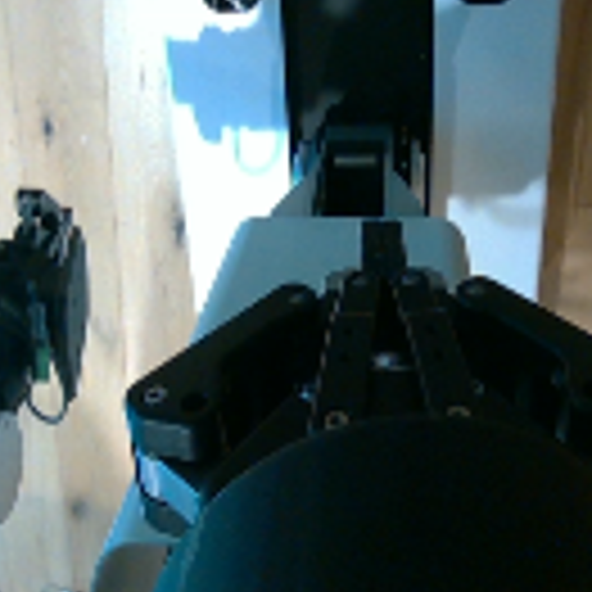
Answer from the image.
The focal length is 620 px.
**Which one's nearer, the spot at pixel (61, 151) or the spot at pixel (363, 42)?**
The spot at pixel (363, 42)

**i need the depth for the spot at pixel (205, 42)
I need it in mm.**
819 mm

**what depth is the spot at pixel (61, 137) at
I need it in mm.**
1102 mm

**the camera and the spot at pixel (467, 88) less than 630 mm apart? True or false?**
False

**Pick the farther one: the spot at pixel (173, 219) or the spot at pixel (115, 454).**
The spot at pixel (115, 454)

